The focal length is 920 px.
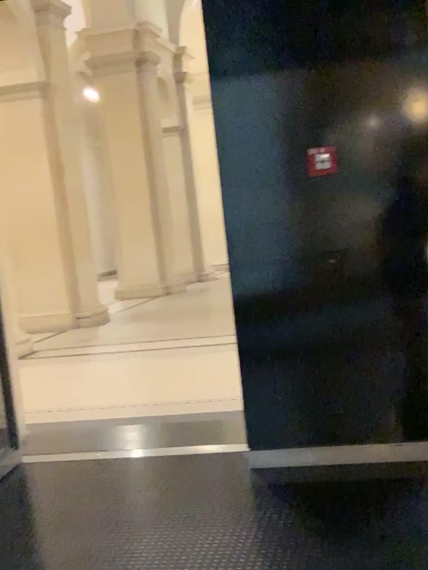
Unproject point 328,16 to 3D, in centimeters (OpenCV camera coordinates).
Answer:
(52, -122, 424)

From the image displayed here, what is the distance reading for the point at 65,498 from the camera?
14.1 feet

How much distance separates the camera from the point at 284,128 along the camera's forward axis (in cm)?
431

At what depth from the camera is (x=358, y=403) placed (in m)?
4.37

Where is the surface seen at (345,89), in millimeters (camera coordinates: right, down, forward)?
(605, -898, 4256)

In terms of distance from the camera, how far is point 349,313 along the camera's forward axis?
434 cm

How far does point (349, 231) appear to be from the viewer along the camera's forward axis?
14.1 ft

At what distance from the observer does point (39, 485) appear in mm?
4479

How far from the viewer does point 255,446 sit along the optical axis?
14.8 feet

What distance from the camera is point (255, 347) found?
4415mm

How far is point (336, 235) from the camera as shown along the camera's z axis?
4.34m

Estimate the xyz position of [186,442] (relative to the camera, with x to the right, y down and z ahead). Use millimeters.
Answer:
(-151, 856, 4944)
